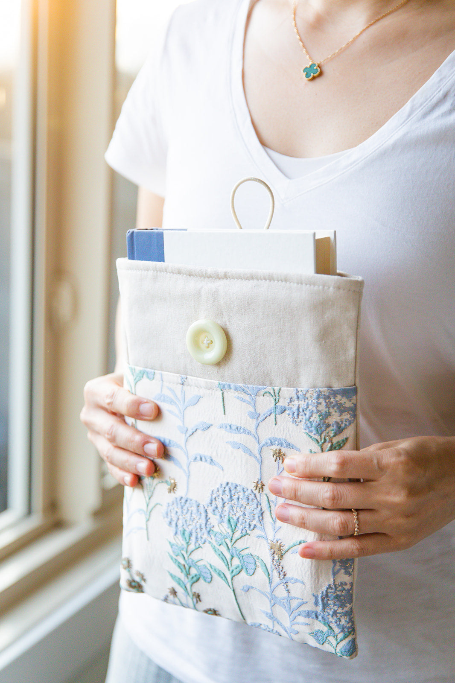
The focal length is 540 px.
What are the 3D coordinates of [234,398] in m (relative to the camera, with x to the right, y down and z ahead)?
(0.01, 0.05, 0.50)

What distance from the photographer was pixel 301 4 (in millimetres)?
672

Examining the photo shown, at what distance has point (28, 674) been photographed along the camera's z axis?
35.3 inches

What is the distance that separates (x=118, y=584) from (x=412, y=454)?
34.0 inches

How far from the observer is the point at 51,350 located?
1.14 metres

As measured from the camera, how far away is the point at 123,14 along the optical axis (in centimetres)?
112

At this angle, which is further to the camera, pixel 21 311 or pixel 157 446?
pixel 21 311

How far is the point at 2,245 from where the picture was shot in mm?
1033

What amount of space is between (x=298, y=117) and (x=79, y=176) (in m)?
0.61

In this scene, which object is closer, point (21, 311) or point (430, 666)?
point (430, 666)

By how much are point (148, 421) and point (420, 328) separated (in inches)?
11.6

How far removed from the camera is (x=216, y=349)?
1.62 ft

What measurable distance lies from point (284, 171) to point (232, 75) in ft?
0.49

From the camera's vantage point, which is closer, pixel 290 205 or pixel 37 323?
pixel 290 205

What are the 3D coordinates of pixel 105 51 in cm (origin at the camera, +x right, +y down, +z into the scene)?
(-23, -55, 104)

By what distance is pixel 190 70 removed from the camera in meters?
0.69

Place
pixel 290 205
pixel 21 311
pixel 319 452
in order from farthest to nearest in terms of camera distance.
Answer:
pixel 21 311 → pixel 290 205 → pixel 319 452

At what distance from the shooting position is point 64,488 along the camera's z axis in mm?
1189

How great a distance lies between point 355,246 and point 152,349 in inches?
9.2

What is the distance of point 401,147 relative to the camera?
1.73 ft

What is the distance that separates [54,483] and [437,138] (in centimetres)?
102

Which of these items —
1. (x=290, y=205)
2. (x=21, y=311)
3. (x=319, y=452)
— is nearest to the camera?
(x=319, y=452)

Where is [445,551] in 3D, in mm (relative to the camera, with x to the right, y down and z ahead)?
(246, 237, 612)
